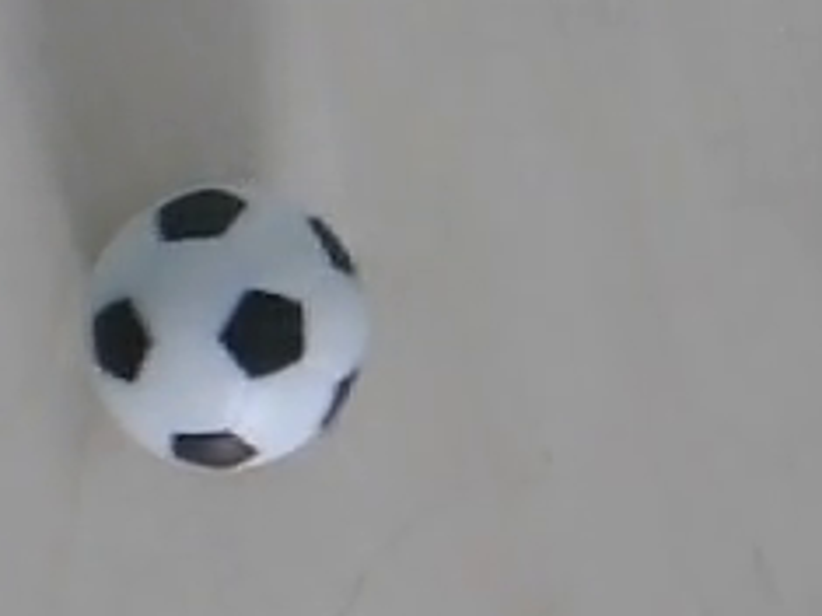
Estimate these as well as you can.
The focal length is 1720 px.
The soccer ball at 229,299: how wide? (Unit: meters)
about 0.032 m
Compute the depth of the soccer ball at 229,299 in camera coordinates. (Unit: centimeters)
about 19.7 cm
